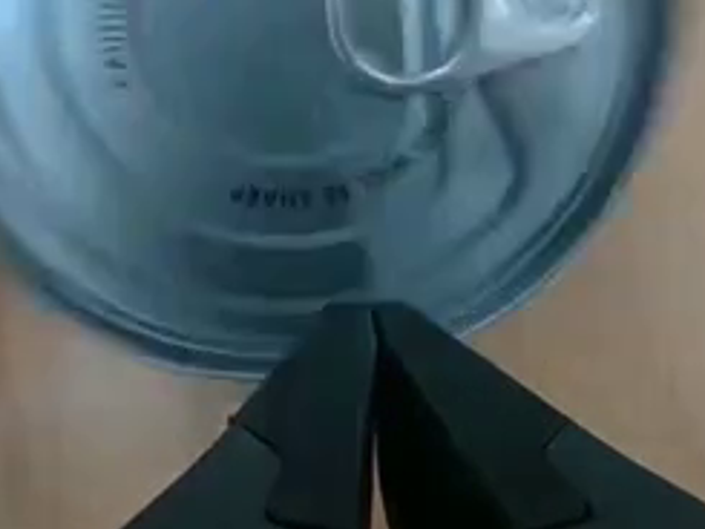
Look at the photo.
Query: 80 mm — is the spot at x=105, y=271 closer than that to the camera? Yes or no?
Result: No.
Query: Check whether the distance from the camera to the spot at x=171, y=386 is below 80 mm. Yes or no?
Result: No.
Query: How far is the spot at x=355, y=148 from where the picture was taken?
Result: 131 mm.
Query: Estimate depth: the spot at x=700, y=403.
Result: 137 mm.
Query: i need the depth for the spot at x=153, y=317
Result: 132 mm.
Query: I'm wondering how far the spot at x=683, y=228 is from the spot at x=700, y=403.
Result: 25 mm.
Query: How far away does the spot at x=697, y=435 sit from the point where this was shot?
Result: 136 mm.
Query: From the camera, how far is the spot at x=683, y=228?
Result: 138 mm.
